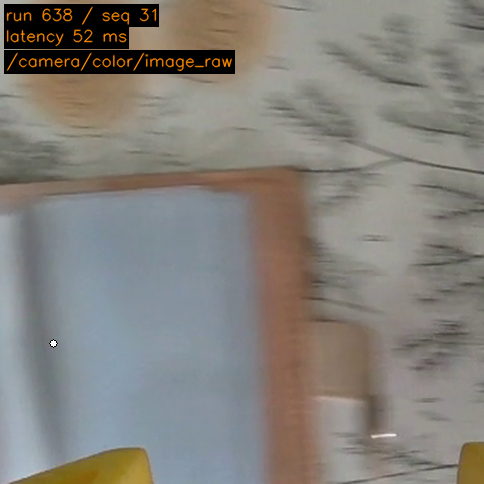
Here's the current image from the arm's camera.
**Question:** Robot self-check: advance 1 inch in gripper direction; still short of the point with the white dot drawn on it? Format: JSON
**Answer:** {"estimate": true}

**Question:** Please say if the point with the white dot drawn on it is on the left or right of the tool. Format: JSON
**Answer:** {"estimate": "left"}

